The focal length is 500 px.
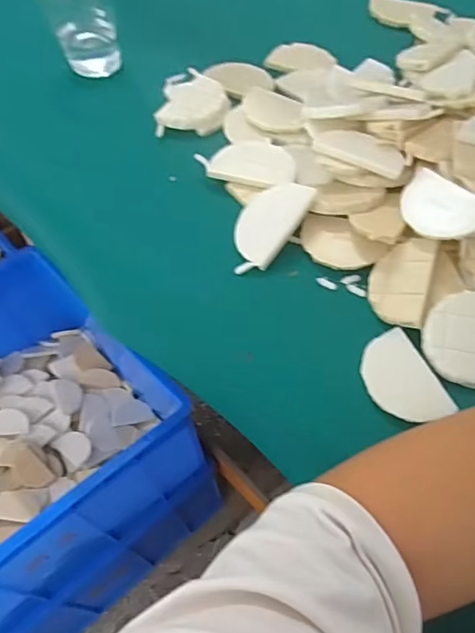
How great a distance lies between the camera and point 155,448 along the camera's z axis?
666mm

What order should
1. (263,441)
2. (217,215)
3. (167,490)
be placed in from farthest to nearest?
(167,490) → (217,215) → (263,441)

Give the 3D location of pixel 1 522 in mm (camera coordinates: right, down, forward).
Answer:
(-346, 308, 734)

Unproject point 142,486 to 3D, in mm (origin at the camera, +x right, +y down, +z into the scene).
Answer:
(-139, 254, 719)

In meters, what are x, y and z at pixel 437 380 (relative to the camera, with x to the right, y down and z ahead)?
(0.127, 0.041, 0.300)

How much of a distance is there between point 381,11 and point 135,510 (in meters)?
0.713

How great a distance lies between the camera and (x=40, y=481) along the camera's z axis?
778mm

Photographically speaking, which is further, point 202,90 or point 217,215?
point 202,90

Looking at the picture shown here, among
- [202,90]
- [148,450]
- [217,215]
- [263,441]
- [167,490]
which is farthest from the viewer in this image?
[167,490]

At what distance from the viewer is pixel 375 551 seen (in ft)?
0.627

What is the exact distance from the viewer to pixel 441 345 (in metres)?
0.314

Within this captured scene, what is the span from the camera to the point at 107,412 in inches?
33.38

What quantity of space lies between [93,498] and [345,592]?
0.532m

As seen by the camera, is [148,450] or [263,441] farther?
[148,450]

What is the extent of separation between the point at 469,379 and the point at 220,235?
20.9cm

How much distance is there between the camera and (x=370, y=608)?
0.175m

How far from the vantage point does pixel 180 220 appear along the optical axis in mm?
415

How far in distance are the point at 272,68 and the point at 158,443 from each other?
0.449m

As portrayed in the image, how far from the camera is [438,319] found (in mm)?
323

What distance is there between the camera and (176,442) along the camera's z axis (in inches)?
27.46

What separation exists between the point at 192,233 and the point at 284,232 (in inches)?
2.90

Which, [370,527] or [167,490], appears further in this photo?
[167,490]

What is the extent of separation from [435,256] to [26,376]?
74.5cm
